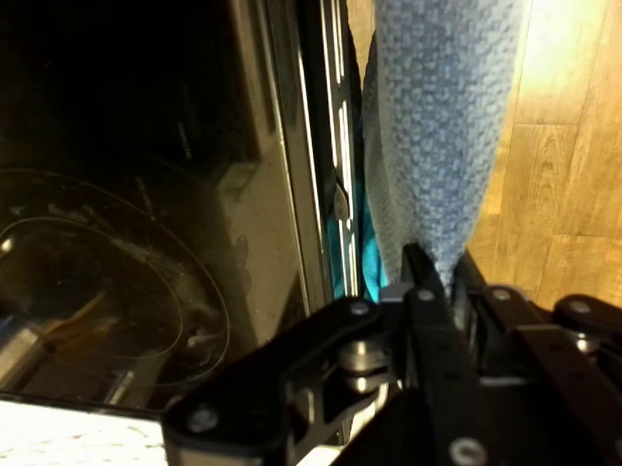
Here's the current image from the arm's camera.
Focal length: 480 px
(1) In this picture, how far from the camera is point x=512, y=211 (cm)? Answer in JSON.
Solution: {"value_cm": 127.4}
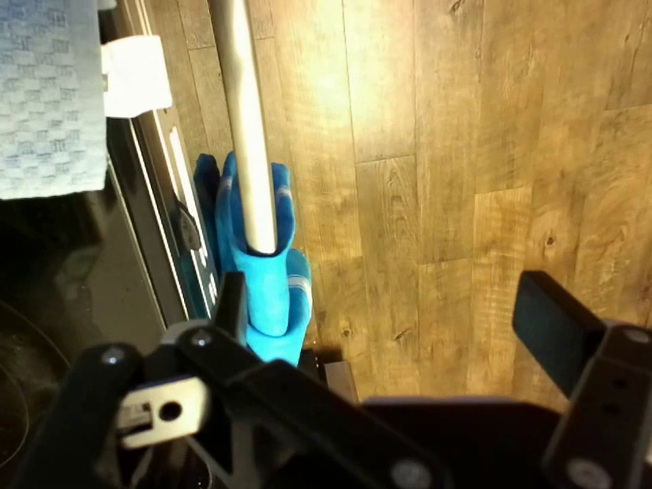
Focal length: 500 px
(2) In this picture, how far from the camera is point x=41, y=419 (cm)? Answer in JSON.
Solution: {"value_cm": 32.8}
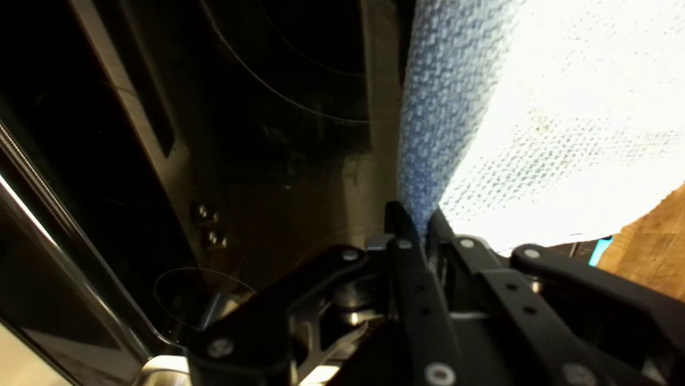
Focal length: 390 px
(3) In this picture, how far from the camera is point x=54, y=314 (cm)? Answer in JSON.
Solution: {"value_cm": 48.1}
